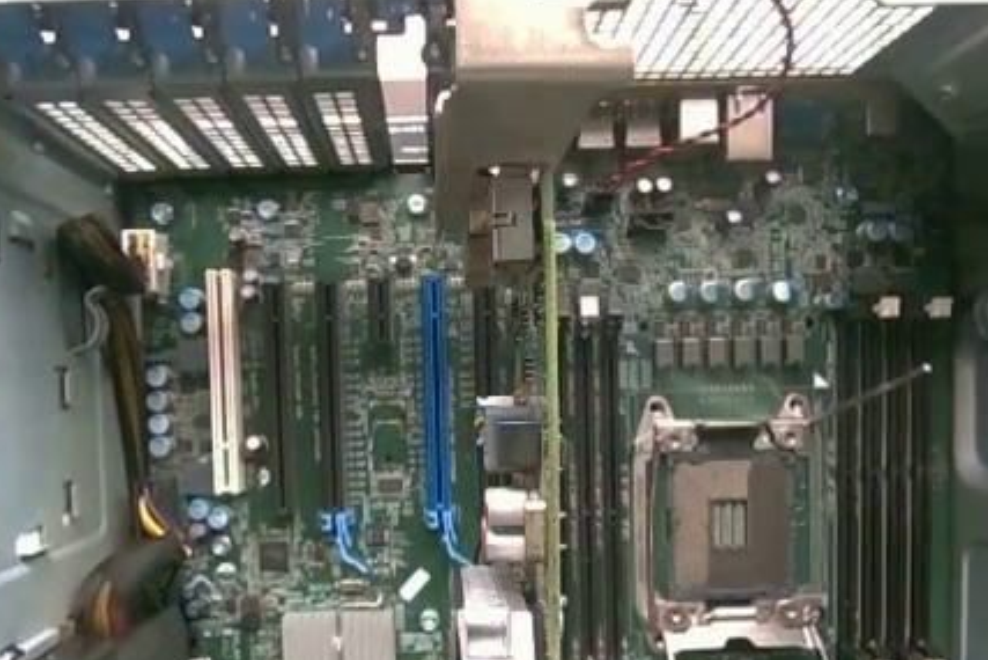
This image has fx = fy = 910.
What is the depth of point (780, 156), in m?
0.358
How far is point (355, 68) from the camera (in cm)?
25.0
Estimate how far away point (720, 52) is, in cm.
29.6
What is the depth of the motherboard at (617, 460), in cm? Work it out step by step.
Physical size ≈ 31.8 cm
Opposite edges: (153, 460), (947, 460)
Size in the image = 947 − 153 = 794 px
Distance = focal length × physical size ÷ size in the image = 910 × 31.8 ÷ 794 = 36.4 cm
